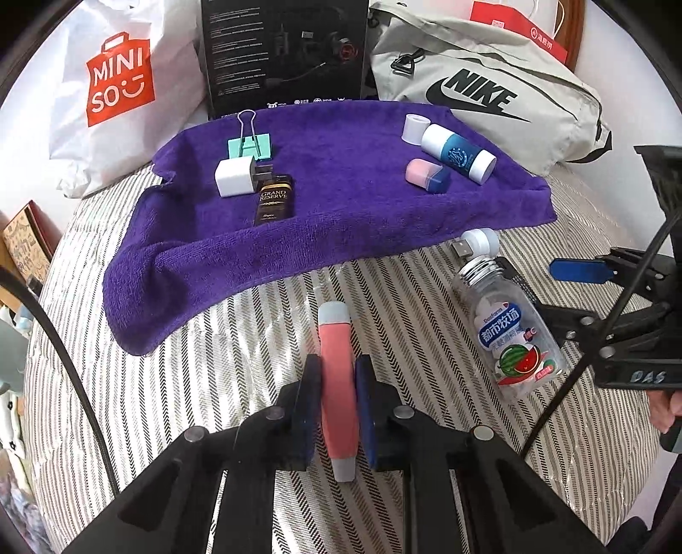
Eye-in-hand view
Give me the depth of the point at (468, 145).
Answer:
Roughly 200 millimetres from the viewpoint.
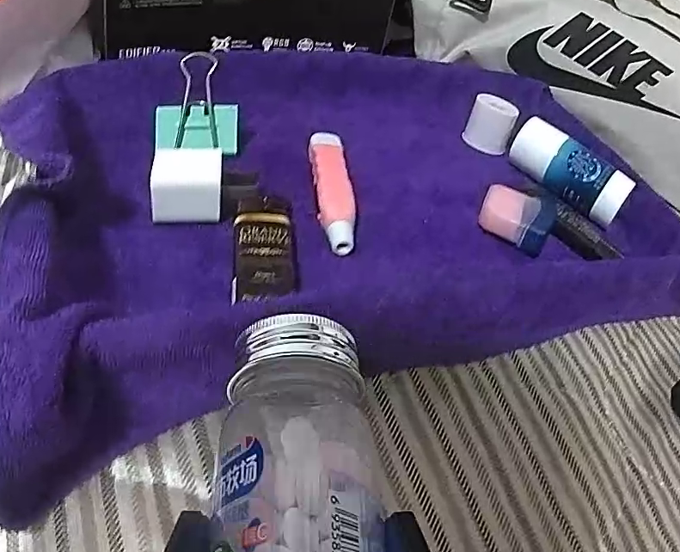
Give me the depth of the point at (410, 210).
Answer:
Roughly 256 millimetres from the viewpoint.
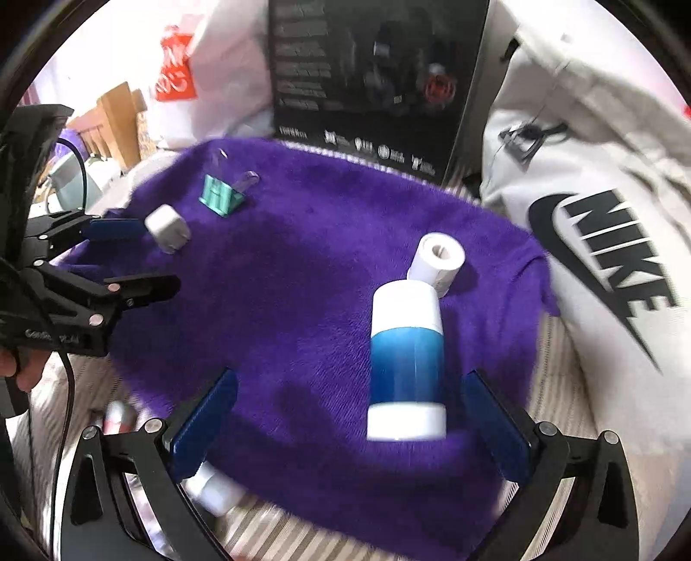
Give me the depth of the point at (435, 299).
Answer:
Roughly 128 millimetres from the viewpoint.
